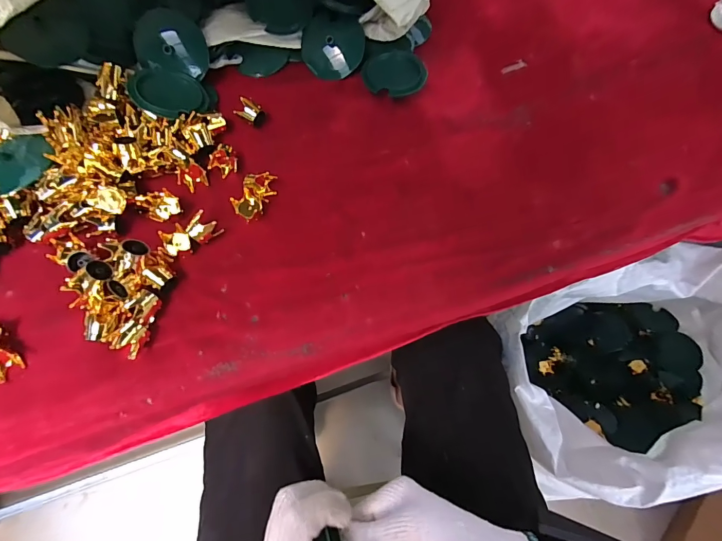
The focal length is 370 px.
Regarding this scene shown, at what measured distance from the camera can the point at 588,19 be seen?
485 millimetres

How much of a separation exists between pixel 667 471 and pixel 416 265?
42.0cm

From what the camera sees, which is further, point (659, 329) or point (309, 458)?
point (659, 329)

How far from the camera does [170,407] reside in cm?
31.0

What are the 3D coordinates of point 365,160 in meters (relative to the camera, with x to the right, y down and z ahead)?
(0.005, -0.120, 0.398)

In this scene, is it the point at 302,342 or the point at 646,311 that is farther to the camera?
the point at 646,311

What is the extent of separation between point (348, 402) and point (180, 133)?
80.9cm

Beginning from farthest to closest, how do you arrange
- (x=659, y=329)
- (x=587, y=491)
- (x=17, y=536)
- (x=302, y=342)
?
(x=17, y=536) > (x=659, y=329) > (x=587, y=491) > (x=302, y=342)

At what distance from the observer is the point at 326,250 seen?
1.169ft

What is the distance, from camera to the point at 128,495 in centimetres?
95.2

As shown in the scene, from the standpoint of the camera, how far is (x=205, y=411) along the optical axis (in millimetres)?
372

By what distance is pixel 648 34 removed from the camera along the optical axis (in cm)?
48.0

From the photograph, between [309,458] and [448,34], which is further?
[448,34]

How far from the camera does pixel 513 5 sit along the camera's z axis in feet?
1.662

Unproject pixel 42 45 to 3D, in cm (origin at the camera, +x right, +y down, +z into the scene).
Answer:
(-32.4, -22.9, 37.2)

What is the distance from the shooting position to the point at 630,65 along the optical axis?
1.481 feet

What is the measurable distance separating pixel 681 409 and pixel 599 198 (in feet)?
1.636

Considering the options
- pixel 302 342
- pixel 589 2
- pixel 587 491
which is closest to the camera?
pixel 302 342

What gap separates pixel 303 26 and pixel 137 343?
397mm

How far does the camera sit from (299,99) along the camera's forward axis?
430 millimetres

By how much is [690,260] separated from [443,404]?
44.3cm

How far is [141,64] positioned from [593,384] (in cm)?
84.5

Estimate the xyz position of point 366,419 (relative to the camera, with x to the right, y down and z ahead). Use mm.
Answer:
(15, 407, 998)
